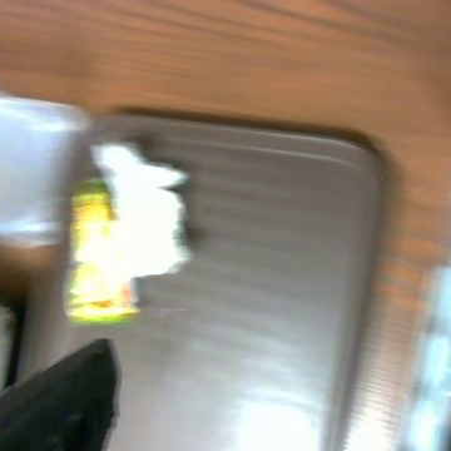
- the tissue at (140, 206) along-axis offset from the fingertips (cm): 24.9
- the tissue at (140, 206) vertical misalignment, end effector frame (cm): down: 5.9
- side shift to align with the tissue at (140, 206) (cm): left: 12.6
